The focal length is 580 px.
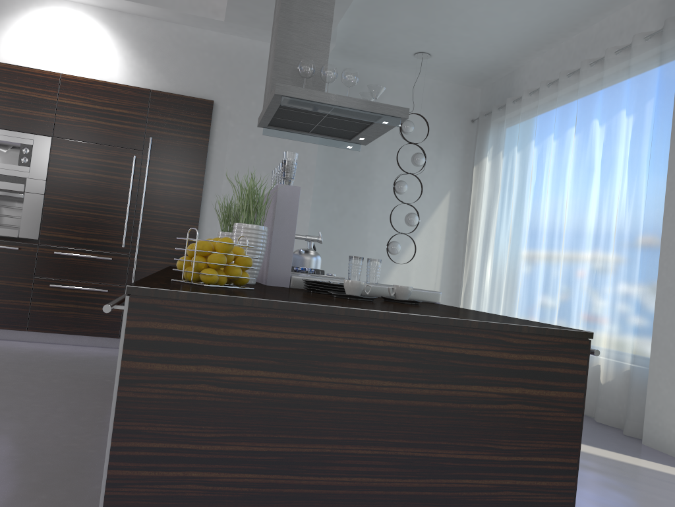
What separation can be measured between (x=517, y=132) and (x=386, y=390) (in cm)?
551

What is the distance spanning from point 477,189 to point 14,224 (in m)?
4.99

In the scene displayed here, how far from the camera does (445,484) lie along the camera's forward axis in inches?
61.7

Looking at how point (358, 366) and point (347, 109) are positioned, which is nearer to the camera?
point (358, 366)

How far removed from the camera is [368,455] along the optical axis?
59.6 inches

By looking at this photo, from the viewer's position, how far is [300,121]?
4.36 m

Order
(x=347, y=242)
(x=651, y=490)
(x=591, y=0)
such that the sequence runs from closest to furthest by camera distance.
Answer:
(x=651, y=490)
(x=591, y=0)
(x=347, y=242)

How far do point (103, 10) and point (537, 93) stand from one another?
4418 millimetres

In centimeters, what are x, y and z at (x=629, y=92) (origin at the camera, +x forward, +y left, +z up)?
(469, -234, 129)

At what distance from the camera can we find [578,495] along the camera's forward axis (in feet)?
9.35

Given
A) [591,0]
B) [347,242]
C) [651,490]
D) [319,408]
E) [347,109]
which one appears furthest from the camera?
[347,242]

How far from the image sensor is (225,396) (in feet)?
4.67

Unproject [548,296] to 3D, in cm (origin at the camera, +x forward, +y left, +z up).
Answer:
(548, -198, -40)

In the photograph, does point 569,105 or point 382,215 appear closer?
point 569,105

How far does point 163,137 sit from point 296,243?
166 cm

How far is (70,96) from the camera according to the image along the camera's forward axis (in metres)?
5.44

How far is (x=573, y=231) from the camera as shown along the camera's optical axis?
5.19 m

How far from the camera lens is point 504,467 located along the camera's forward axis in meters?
1.61

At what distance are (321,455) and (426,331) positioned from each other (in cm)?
42

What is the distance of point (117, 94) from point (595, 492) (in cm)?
506

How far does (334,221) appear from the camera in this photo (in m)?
7.01

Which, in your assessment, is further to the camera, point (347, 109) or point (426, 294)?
point (347, 109)

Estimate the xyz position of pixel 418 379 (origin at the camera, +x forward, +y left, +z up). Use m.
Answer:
(1.55, -0.21, -0.33)
